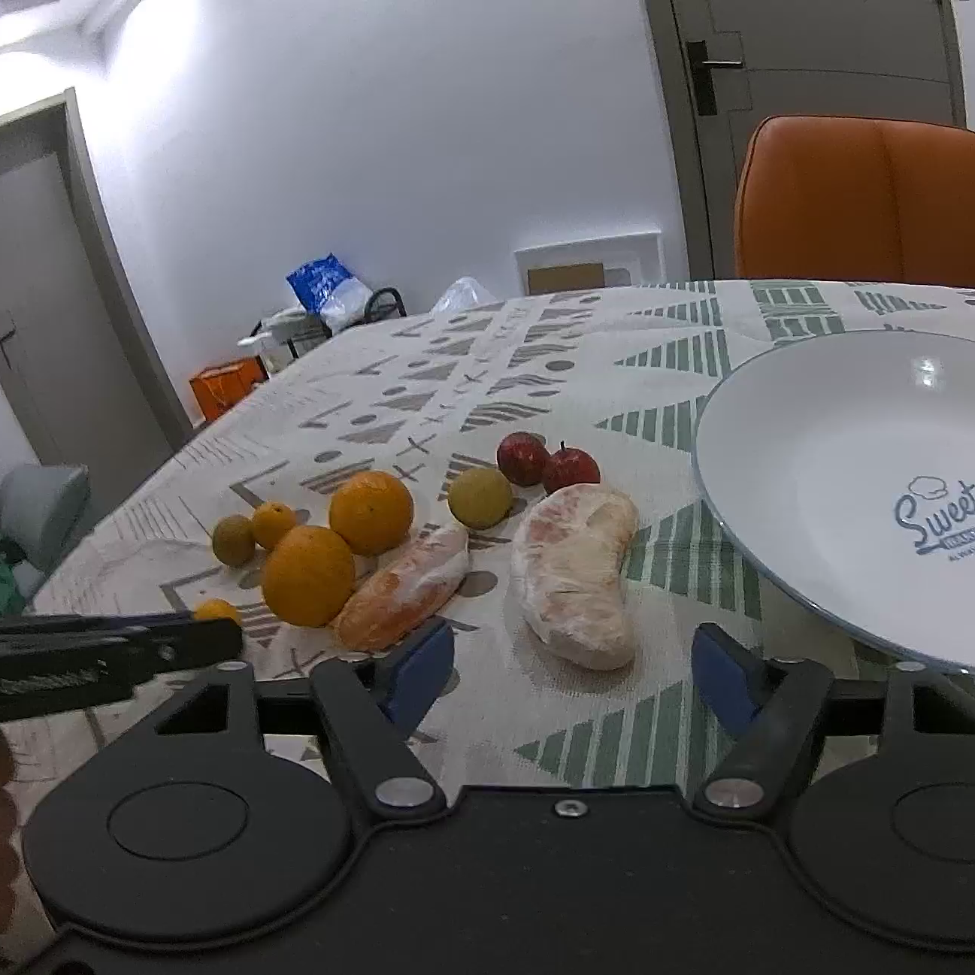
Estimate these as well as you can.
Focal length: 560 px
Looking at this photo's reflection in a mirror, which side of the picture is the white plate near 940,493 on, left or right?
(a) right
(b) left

(b) left

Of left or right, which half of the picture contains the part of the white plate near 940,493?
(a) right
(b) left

(a) right

